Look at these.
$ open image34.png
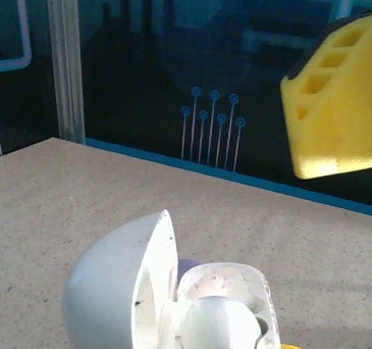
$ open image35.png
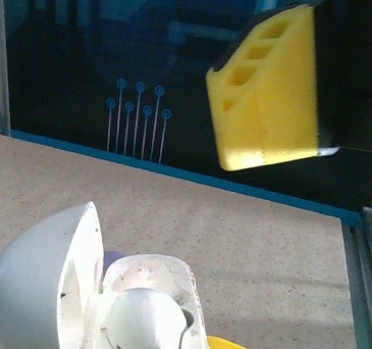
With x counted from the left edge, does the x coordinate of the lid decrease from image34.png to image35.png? yes
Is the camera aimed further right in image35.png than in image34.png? yes
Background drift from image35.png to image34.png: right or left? right
